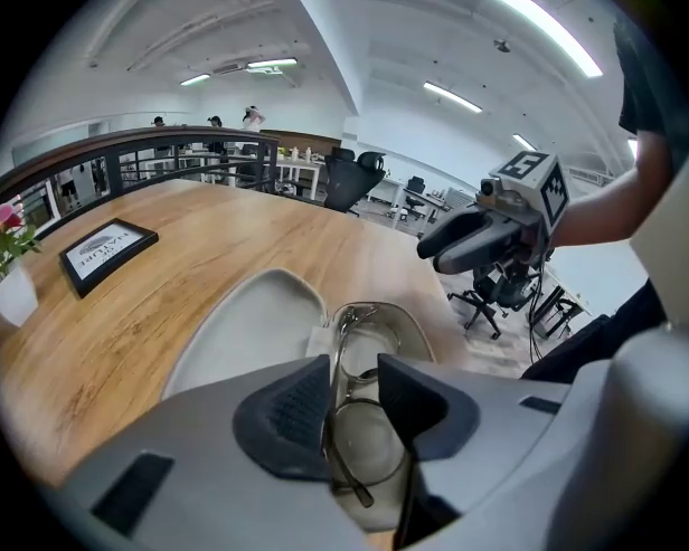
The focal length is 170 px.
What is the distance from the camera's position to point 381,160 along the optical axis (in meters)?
1.109

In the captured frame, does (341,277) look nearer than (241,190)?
Yes

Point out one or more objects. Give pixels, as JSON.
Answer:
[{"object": "glasses", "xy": [368, 443]}]

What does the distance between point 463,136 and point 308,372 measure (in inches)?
214.31

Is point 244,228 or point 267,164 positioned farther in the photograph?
point 267,164

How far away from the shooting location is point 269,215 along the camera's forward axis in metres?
0.354

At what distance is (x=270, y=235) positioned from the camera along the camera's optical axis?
28.3 cm

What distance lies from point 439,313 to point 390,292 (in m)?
0.079

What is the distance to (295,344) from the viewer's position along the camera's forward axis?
0.140 meters

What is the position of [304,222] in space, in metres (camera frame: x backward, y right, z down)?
(-0.361, -0.089, -0.117)

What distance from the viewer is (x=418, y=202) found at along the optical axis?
384.5cm

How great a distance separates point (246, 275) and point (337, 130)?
485.4cm

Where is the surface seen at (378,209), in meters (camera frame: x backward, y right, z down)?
(-3.902, 0.827, -1.618)

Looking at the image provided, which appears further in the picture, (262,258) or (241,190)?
(241,190)

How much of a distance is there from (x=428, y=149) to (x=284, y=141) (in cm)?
374.0

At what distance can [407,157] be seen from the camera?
11.665 ft

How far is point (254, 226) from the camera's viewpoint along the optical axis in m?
0.297

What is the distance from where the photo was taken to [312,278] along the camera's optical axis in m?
0.219
